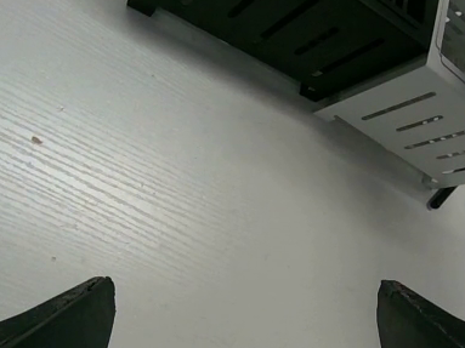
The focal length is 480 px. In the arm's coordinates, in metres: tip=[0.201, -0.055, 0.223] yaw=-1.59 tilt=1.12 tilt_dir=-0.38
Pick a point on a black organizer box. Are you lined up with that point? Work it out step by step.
Black organizer box: pixel (287, 1)
Where the gripper would land if lowered vertically: (69, 288)
Gap right in the picture ≈ 0.105 m
Gap up in the picture ≈ 0.194 m
Picture right, in the arm's axes = (cos(yaw), sin(yaw)) = (cos(-1.59), sin(-1.59)) = (-0.019, -1.000)
Picture up, in the arm's axes = (-sin(yaw), cos(yaw)) = (1.000, -0.019)
Move = gap right × picture right + gap up × picture up = 0.105 × (-0.019, -1.000) + 0.194 × (1.000, -0.019) = (0.192, -0.109) m
New position = tip + move = (0.201, -0.055) + (0.192, -0.109) = (0.393, -0.164) m
Length of the move = √(0.192² + (-0.109)²) = 0.221 m
Lined up (within 0.02 m)? 0.221 ≥ 0.02, so no
